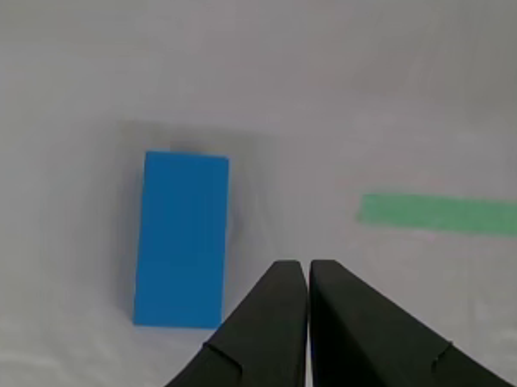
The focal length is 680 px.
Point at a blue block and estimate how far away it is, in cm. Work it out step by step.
Location: (184, 196)
Opposite edges: (176, 325), (188, 154)
Span in the image = √((188 - 176)² + (325 - 154)²) = 171 px
True span ≈ 8.0 cm
Depth = focal length · true span / span in the image = 680 · 8.0 / 171 = 31.8 cm
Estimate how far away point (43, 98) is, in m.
0.349
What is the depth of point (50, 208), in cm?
33.8
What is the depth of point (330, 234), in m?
0.350
